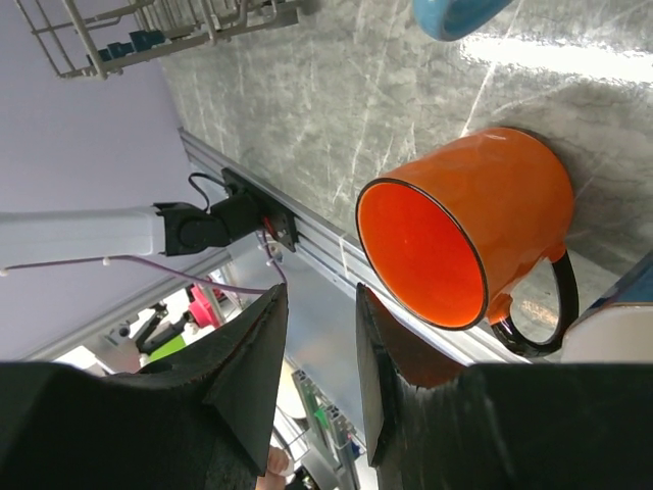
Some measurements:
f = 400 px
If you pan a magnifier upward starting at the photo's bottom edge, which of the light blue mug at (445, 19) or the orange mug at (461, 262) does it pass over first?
the orange mug

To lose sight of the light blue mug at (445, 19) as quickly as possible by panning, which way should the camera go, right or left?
left

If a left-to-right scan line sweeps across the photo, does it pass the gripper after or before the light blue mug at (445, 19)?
before

